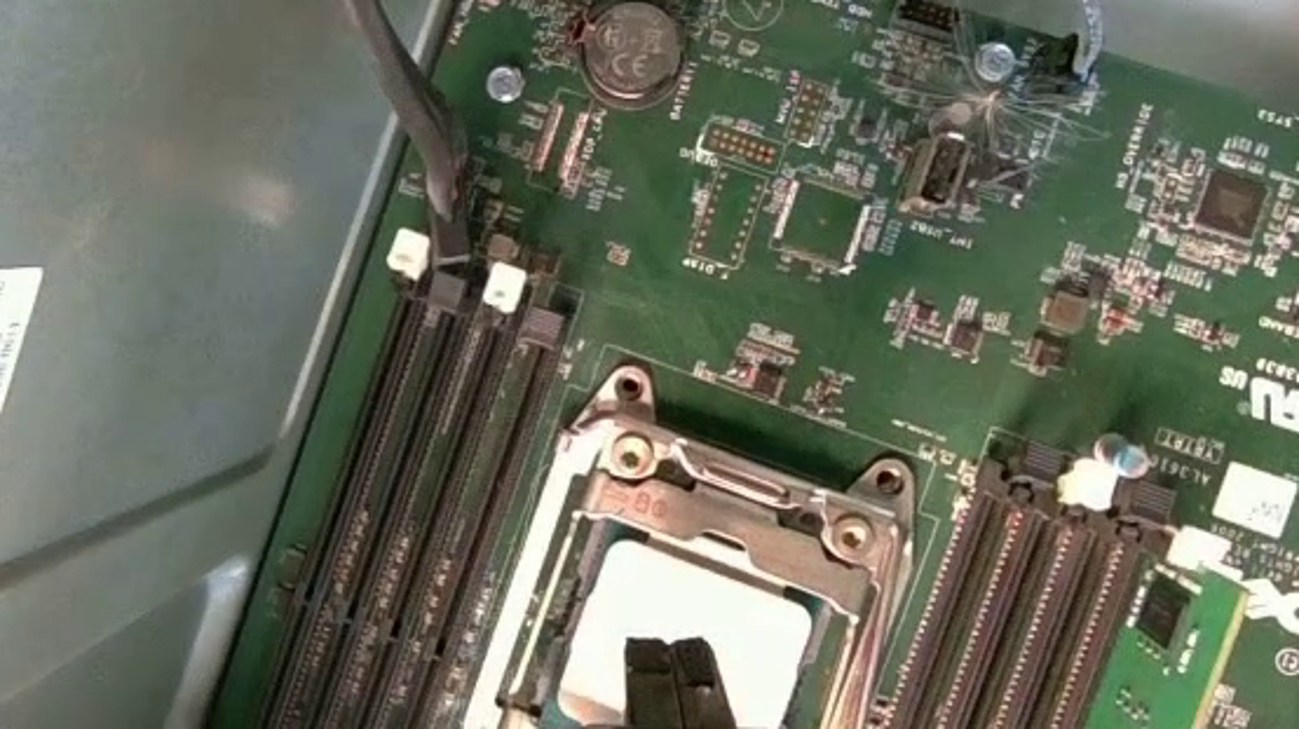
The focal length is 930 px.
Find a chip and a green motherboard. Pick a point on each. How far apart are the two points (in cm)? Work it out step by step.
Chip: at (1232, 202), depth ≈ 17.7 cm
Green motherboard: at (868, 244), depth ≈ 18.3 cm
Offset in the image plane ≈ 6.9 cm
Depth offset = 18.3 − 17.7 = 0.6 cm
Distance = √(offset in the image plane² + depth offset²) = √(6.9² + 0.6²) = 6.9 cm
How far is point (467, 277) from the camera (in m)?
0.188
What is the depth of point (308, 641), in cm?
19.6
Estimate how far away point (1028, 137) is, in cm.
17.9
